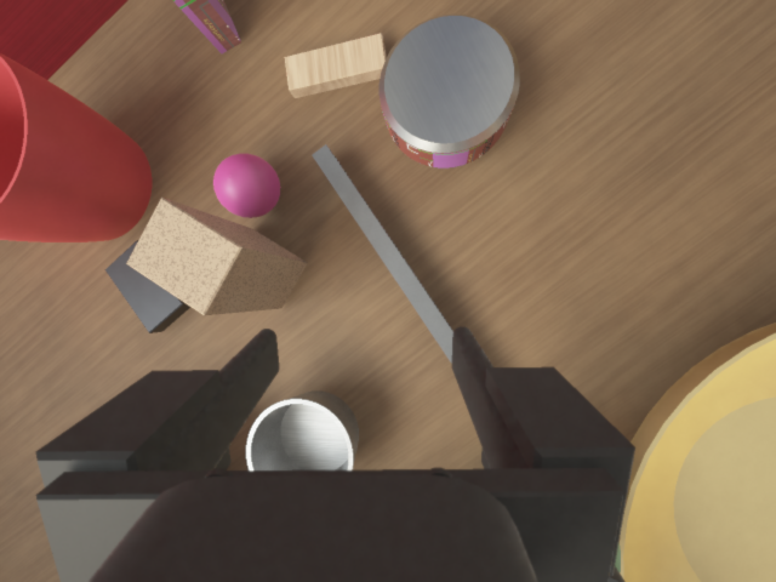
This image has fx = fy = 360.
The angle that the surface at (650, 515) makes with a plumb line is 62 deg.
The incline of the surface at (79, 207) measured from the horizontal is 86 deg.
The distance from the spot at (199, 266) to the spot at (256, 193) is 0.074 m.
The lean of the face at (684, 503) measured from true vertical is 90 deg.
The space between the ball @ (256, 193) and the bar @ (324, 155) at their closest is 0.028 m.
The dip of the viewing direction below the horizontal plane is 82 deg.
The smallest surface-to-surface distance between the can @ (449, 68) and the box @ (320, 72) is 0.006 m.
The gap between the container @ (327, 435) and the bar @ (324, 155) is 0.077 m.
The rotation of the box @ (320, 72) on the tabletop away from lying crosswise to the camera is 8 deg.
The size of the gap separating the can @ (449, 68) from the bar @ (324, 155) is 0.040 m.
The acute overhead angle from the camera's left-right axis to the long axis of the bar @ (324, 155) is 56 deg.
